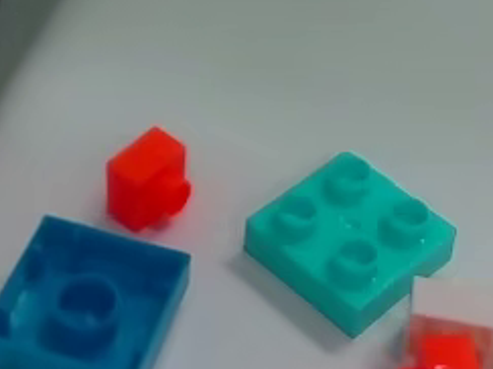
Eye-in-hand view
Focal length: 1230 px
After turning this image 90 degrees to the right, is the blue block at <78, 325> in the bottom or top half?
top
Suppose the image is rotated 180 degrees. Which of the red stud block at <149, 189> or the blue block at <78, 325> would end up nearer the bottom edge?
the red stud block
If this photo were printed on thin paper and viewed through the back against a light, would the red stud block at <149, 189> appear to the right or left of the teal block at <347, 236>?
right
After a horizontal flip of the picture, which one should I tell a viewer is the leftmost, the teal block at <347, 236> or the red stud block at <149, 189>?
the teal block
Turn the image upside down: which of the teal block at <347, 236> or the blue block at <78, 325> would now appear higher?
the blue block
